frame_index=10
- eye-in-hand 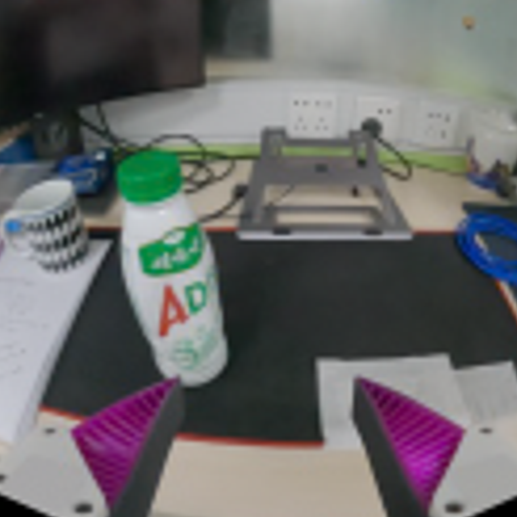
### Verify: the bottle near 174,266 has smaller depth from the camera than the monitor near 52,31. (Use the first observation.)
yes

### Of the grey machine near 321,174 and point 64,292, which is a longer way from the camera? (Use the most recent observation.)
the grey machine near 321,174

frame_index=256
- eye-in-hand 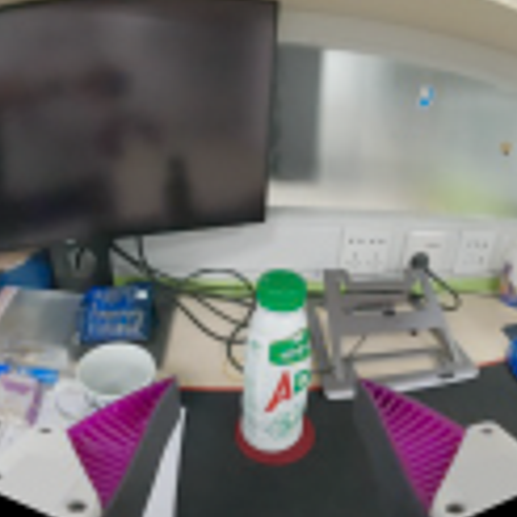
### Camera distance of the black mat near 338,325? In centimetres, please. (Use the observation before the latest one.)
around 36.5 cm

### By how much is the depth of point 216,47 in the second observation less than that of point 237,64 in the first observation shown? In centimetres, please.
16.8 cm

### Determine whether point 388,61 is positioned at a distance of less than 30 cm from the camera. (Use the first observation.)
no

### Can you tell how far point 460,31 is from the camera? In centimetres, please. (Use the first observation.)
around 48.8 cm

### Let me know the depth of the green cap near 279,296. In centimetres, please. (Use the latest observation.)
around 28.3 cm

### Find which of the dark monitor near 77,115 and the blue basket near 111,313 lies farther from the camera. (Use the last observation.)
the blue basket

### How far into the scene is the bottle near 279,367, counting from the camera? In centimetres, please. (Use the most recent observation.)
around 29.7 cm

